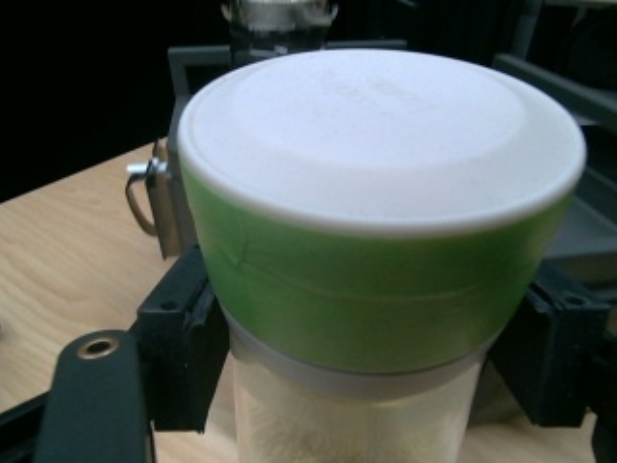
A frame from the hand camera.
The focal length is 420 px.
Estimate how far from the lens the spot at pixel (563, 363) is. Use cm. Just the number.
6.9
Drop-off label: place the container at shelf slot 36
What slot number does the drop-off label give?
The label gives shelf slot 36.
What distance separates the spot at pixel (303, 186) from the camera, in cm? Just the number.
5.1
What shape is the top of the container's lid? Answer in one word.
Round
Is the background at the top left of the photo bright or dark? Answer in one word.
Dark
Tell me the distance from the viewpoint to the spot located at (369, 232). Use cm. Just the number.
4.7
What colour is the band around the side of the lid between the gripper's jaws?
The band around the side of the lid is green.
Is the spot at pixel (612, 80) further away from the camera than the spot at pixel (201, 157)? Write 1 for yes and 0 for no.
1
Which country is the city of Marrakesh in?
Marrakesh is in Morocco.
